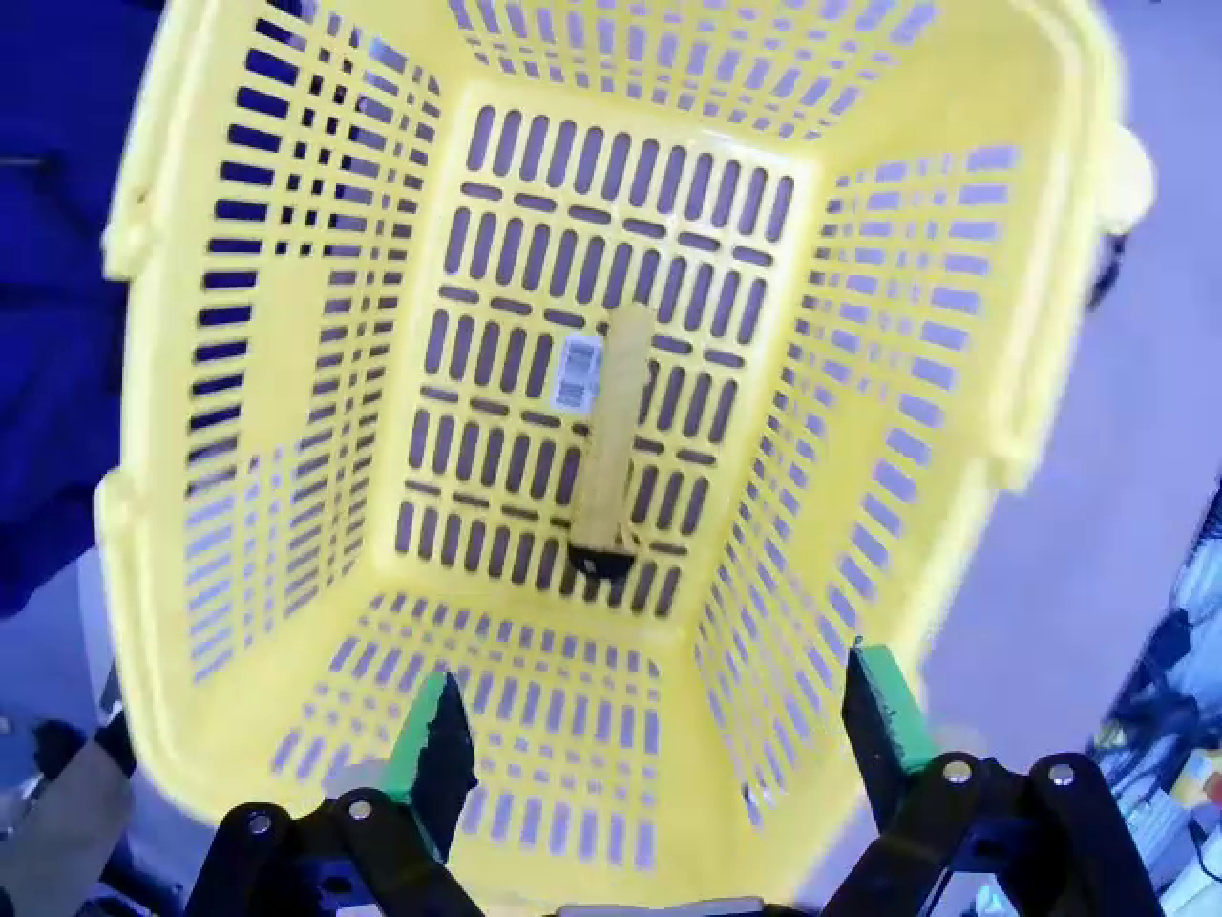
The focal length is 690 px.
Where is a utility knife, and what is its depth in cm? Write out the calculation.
Location: (611, 440)
Opposite edges: (601, 577), (621, 304)
Span in pixels = sqrt((621 - 601)^2 + (577 - 304)^2) = 274 px
Physical span ≈ 14.0 cm
Distance = focal length * physical span / span in pixels = 690 * 14.0 / 274 = 35.3 cm
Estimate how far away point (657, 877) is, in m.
0.243
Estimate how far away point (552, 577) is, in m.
0.382
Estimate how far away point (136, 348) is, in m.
0.170
